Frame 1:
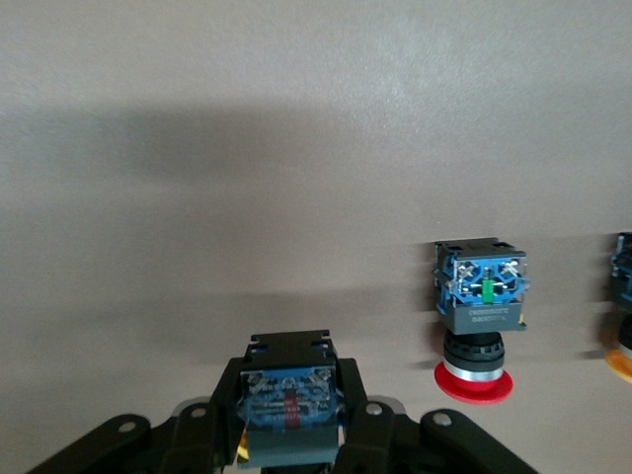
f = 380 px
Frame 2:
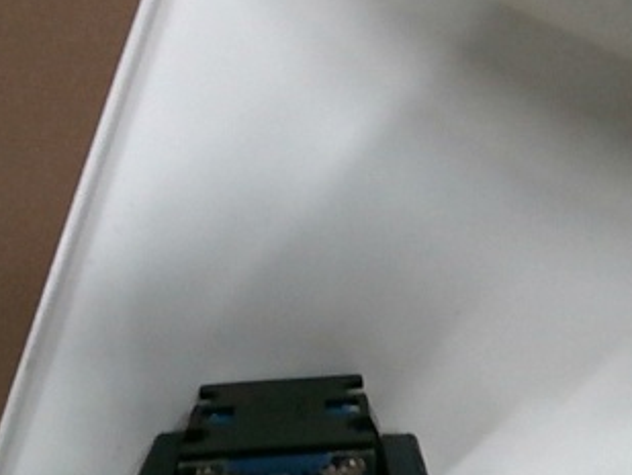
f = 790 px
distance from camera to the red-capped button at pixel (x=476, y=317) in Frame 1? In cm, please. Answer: Seen from the camera, the red-capped button at pixel (x=476, y=317) in Frame 1 lies at a depth of 17.4 cm.
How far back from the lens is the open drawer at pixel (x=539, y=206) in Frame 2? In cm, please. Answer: The open drawer at pixel (x=539, y=206) in Frame 2 appears at a camera distance of 17.7 cm.
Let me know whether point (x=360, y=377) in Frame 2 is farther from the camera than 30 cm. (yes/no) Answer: No.
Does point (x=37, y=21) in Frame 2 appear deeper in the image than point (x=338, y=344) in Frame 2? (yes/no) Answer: Yes.
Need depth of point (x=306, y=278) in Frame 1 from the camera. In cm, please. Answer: The camera is separated from point (x=306, y=278) in Frame 1 by 19.6 cm.
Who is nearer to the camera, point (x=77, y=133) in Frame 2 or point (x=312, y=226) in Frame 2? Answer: Checking point (x=77, y=133) in Frame 2 against point (x=312, y=226) in Frame 2, the one with less depth is point (x=312, y=226) in Frame 2.
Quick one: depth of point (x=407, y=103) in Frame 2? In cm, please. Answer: The camera is separated from point (x=407, y=103) in Frame 2 by 17.2 cm.
